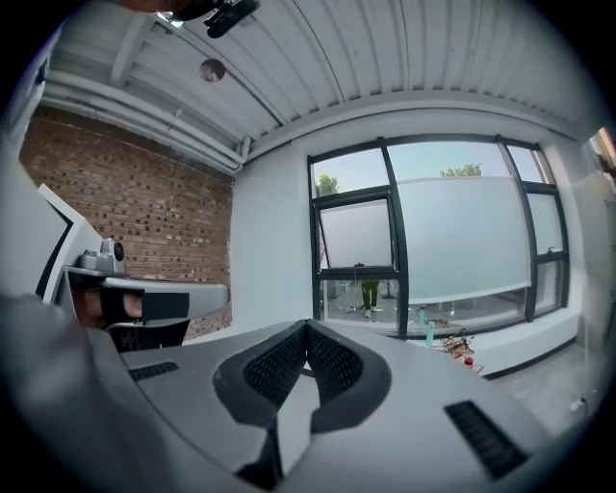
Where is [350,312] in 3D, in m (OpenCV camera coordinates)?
(0.498, 0.737, 1.539)

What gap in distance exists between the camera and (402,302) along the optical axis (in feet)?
3.83

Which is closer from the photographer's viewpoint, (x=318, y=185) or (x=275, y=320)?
(x=275, y=320)

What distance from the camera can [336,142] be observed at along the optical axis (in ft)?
4.88

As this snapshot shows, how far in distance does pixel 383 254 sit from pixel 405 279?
465 mm

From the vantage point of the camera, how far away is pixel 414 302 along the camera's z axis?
3.875ft

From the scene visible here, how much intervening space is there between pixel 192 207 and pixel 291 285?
1.43m

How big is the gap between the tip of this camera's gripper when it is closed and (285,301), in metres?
1.43

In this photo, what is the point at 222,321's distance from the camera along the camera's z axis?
5.321 feet

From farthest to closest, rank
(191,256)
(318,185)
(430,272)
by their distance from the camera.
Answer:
(318,185) → (191,256) → (430,272)

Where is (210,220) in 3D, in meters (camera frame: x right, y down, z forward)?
(-1.205, -0.345, 1.608)

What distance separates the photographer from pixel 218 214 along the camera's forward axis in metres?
1.72

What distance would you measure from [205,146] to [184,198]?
62.4cm

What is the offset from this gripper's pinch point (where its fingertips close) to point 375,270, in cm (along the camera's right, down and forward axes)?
(67.5, 16.5, 122.0)

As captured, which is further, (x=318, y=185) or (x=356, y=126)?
(x=318, y=185)

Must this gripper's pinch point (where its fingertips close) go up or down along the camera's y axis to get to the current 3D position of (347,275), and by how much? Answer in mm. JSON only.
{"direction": "down", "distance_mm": 236}

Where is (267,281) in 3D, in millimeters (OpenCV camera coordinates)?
(-438, 374, 1548)

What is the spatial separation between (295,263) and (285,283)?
236 millimetres

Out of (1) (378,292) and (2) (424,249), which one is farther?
(1) (378,292)

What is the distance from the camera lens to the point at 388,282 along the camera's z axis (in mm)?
1371

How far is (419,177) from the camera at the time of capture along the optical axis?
1.23m

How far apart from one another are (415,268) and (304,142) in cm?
180.5

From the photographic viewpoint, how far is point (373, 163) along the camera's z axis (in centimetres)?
144.7

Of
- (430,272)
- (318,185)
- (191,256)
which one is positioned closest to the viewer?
(430,272)

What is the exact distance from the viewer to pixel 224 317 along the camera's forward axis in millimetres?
1661

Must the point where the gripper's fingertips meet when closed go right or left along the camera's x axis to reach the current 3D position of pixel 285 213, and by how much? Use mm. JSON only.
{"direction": "left", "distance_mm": 222}

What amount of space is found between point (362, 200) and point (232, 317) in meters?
2.20
